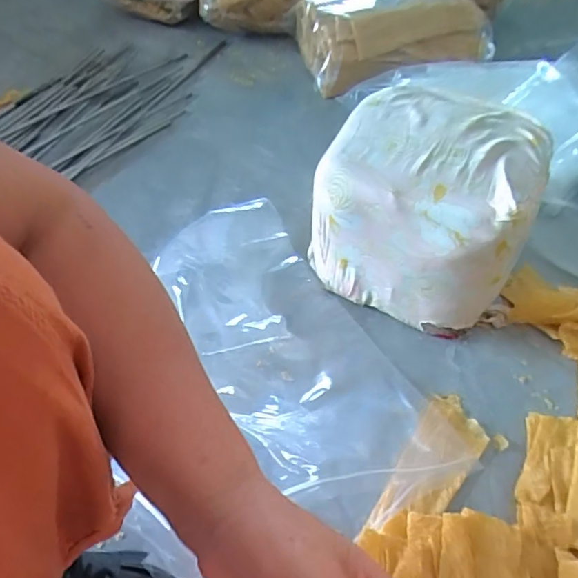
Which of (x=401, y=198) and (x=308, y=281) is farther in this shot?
(x=308, y=281)

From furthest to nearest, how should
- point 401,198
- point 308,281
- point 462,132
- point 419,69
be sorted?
1. point 419,69
2. point 308,281
3. point 462,132
4. point 401,198

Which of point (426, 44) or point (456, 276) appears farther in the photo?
point (426, 44)

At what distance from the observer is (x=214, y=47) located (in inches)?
49.72

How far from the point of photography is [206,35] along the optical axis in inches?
51.33

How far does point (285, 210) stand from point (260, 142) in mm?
243

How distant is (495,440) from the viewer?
23.58 inches

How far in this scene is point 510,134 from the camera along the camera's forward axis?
660mm

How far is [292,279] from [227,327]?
0.152 metres

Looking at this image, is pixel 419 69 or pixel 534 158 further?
pixel 419 69

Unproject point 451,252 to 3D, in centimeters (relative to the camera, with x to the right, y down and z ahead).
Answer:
(18.9, -4.2, 57.3)

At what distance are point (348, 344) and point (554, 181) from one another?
0.500 meters

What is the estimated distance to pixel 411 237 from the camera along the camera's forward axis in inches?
23.31

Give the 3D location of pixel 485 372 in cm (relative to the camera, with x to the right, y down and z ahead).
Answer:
(26.6, 11.3, 66.7)

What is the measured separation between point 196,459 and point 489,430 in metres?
0.472

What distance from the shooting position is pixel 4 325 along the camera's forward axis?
0.174 meters

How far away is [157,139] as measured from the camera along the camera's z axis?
1055 mm

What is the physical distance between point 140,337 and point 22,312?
0.294 feet

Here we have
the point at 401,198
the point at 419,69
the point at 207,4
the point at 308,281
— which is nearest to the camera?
the point at 401,198

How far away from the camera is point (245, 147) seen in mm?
1021

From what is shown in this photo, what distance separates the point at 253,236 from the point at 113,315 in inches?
21.27

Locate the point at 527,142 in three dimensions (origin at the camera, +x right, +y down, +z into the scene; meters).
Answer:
(0.312, -0.192, 0.644)

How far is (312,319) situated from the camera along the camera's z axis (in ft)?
2.334
